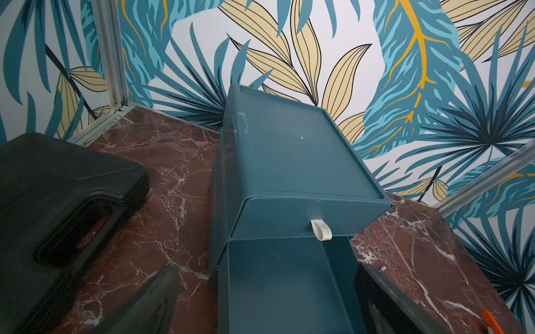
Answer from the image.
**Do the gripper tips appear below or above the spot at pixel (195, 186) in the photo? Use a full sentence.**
In the photo, the gripper tips are below the spot at pixel (195, 186).

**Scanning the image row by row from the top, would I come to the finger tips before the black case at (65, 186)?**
No.

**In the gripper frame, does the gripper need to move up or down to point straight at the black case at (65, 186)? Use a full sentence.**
In the gripper's own frame, pointing straight at the black case at (65, 186) requires the gripper to move down.

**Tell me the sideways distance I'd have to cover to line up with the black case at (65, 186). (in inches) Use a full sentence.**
The left-right offset of the black case at (65, 186) with respect to the end effector is 11.0 inches to the left.

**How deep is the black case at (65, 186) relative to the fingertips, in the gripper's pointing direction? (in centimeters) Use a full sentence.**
Moving straight along its axis, the tool tip reaches the level of the black case at (65, 186) after 15.8 centimeters.

